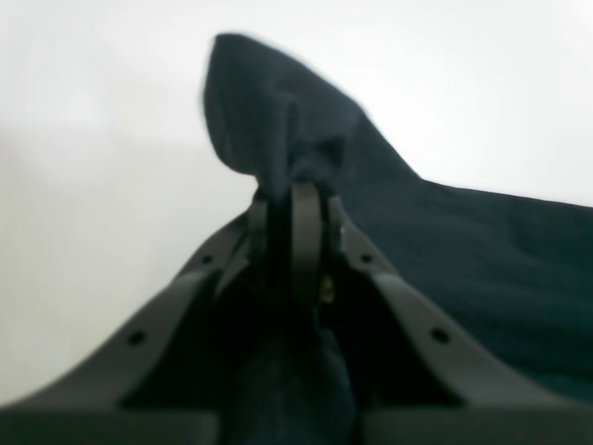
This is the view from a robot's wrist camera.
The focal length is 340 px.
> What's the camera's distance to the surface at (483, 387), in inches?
2.0
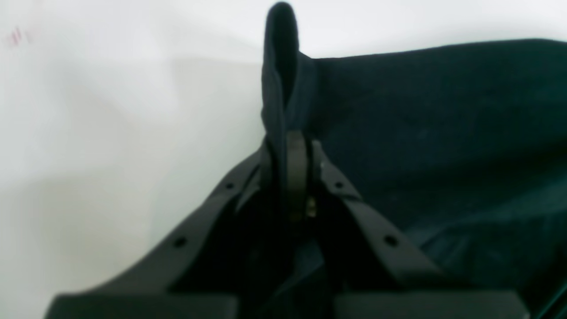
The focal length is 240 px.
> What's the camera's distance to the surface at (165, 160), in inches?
5.9
